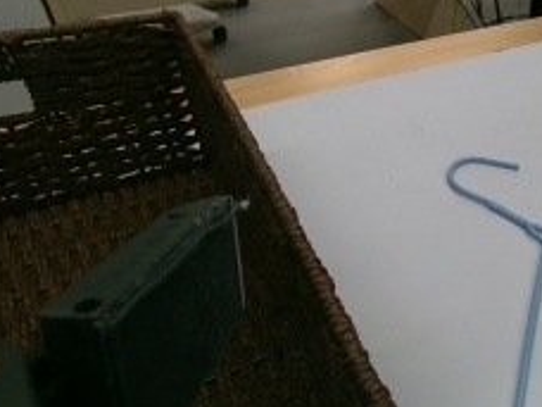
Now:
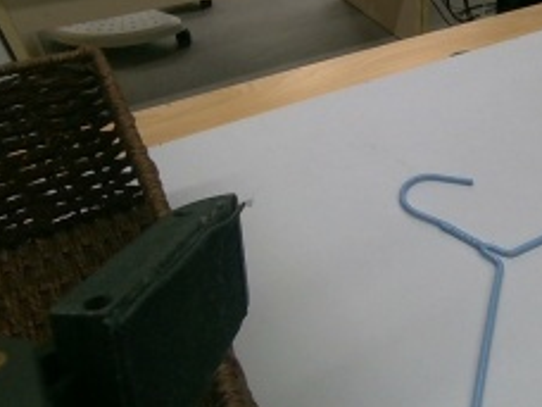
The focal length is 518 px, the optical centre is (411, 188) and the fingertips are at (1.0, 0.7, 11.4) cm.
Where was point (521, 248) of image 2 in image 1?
out of view
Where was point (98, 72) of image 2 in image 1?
[179, 33]
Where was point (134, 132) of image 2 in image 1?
[220, 91]
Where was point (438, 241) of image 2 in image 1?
[485, 219]
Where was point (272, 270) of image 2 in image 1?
[331, 236]
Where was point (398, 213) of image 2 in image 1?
[446, 190]
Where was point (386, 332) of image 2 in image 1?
[436, 299]
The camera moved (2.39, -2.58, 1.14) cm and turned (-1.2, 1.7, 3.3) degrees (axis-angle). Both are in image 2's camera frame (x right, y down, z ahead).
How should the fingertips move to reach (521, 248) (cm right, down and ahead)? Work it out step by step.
Match in image 1: out of view, so can't triangulate
Depth: about 35.5 cm
Right of the camera = (x - centre x) * depth / focal length = (521 - 411) * 35.5 / 518 = 7.5 cm
Down from the camera = (y - centre y) * depth / focal length = (248 - 188) * 35.5 / 518 = 4.1 cm
From the fingertips = (right, down, depth) - fingertips = (7.5, 4.1, 35.5) - (1.0, 0.7, 11.4) = (6.5, 3.4, 24.1) cm
If I closed now, would that point be between the fingertips? no
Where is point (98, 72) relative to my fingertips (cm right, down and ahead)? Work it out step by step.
Match in image 1: (179, 33)
Lens distortion: small
Corrected for the turn = (179, 33) rotated by (1.2, -1.7, -3.3) degrees = (150, 33)
Parallax in x = 150 - 98 = 52 px
Pixels from centre = 150 - 411 = -261 px
Depth = (focal length * move right - pixels from centre * move ahead) / parallax = (518 * 2.39 - (-261) * 1.14) / 52 = (1238.02 - (-297.54)) / 52 = 1535.56 / 52 = 29.5 cm
Right of the camera: about -18.0 cm
Down from the camera: about -6.7 cm
From the fingertips = (right, down, depth) - fingertips = (-18.0, -6.7, 29.5) - (1.0, 0.7, 11.4) = (-19.0, -7.4, 18.1) cm
If I closed now, would that point be between the fingertips? no
